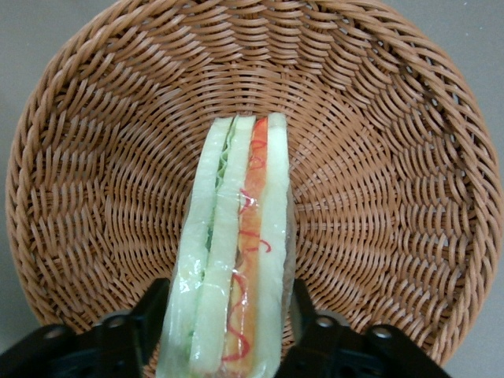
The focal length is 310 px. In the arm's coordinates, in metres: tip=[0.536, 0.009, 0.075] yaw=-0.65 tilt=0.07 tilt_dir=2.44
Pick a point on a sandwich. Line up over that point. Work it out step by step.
Sandwich: at (235, 261)
Spot straight below the gripper: (231, 290)
Offset right in the image ≈ 0.006 m
Offset up in the image ≈ 0.027 m
Image right, in the arm's axes = (cos(yaw), sin(yaw)) = (cos(-0.65), sin(-0.65)) = (0.796, -0.605)
Image up, in the arm's axes = (-sin(yaw), cos(yaw)) = (0.605, 0.796)
Move = offset right * image right + offset up * image up = 0.006 * (0.796, -0.605) + 0.027 * (0.605, 0.796) = (0.021, 0.018) m
New position = tip + move = (0.536, 0.009) + (0.021, 0.018) = (0.557, 0.027) m
Length of the move = sqrt(0.021^2 + 0.018^2) = 0.028 m
Lined up already (within 0.02 m)? 0.028 >= 0.02, so no
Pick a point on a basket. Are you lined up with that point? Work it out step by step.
Basket: at (378, 157)
Spot straight below the gripper: (231, 290)
Offset right in the image ≈ 0.093 m
Offset up in the image ≈ 0.068 m
Image right, in the arm's axes = (cos(yaw), sin(yaw)) = (cos(-0.65), sin(-0.65)) = (0.796, -0.605)
Image up, in the arm's axes = (-sin(yaw), cos(yaw)) = (0.605, 0.796)
Move = offset right * image right + offset up * image up = 0.093 * (0.796, -0.605) + 0.068 * (0.605, 0.796) = (0.115, -0.002) m
New position = tip + move = (0.536, 0.009) + (0.115, -0.002) = (0.651, 0.007) m
Length of the move = sqrt(0.115^2 + (-0.002)^2) = 0.115 m
Lined up (within 0.02 m)? 0.115 >= 0.02, so no
